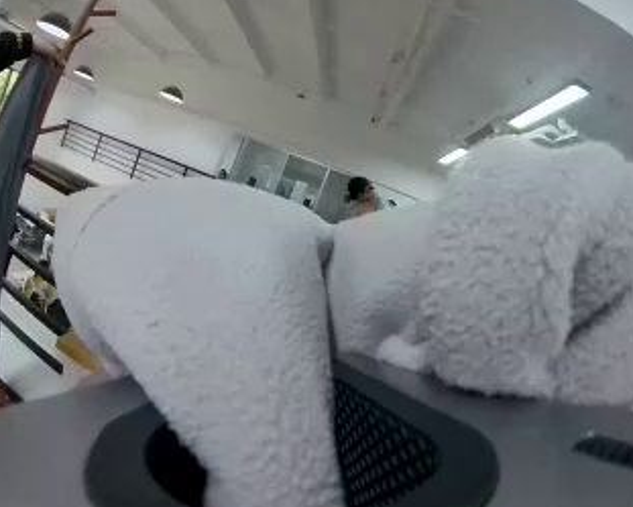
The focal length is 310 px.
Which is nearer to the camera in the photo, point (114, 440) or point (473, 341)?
point (114, 440)

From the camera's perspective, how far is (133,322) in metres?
0.07

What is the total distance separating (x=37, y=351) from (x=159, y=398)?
51.62 inches

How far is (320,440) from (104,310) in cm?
7.1

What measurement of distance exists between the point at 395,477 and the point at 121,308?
0.281ft

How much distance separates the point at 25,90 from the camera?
1.493 feet

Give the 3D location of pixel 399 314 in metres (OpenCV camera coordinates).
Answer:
(0.029, 0.021, 0.106)

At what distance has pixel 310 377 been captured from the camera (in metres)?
0.09

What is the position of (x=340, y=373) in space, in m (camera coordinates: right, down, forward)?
(0.008, 0.036, 0.091)

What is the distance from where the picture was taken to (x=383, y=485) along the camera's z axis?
2.93 inches

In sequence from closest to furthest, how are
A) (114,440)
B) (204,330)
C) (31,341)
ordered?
1. (114,440)
2. (204,330)
3. (31,341)

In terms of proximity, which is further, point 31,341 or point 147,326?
point 31,341

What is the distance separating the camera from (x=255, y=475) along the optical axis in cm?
7.1

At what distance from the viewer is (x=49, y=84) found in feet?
1.68

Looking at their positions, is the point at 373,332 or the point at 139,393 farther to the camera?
the point at 373,332

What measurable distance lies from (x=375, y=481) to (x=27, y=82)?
0.89m

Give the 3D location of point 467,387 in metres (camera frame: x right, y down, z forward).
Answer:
(0.047, 0.043, 0.091)

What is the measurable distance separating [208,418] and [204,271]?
39 mm

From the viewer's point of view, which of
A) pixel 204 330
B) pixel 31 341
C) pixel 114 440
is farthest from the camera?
pixel 31 341

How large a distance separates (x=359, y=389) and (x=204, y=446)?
0.140 ft

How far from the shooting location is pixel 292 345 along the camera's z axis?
0.277ft

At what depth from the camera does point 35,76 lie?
1.521 ft

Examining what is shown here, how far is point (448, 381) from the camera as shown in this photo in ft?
0.31
